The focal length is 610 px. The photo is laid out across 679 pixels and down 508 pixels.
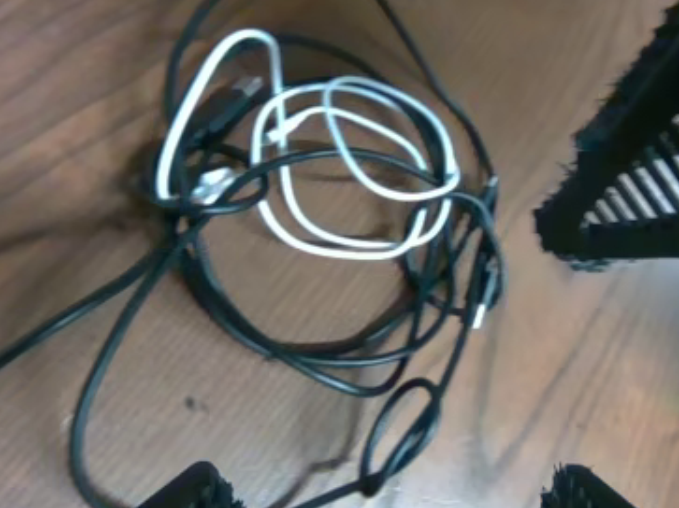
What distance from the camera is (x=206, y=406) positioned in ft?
0.853

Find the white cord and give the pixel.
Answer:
[350, 155]

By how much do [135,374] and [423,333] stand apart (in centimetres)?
13.9

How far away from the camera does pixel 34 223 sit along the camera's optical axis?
255mm

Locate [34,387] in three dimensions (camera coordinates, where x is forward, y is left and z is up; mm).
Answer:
(238, 115, -51)

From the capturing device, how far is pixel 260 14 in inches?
12.83

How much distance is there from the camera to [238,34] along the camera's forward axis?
0.289 m

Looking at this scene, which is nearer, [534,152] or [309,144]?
[309,144]

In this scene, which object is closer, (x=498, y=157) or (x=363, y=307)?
(x=363, y=307)

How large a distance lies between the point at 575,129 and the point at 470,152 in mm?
94

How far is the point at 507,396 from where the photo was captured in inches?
12.65

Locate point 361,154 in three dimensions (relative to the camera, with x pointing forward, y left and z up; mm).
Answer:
(322, -13, 52)

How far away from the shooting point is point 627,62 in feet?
1.467

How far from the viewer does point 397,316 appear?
1.007 ft

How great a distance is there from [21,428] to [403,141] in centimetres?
22.3

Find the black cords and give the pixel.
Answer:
[88,389]

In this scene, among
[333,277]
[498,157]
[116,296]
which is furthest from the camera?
[498,157]

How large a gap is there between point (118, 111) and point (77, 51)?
0.031 meters

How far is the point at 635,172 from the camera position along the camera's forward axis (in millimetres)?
151
